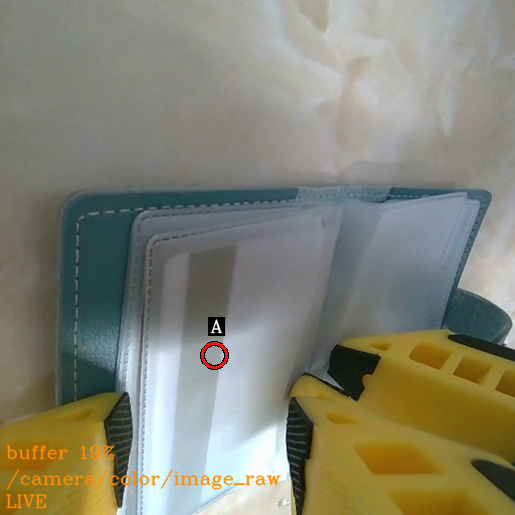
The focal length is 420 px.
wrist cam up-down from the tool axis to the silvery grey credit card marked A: up 0.4 cm
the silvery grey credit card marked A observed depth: 10.7 cm
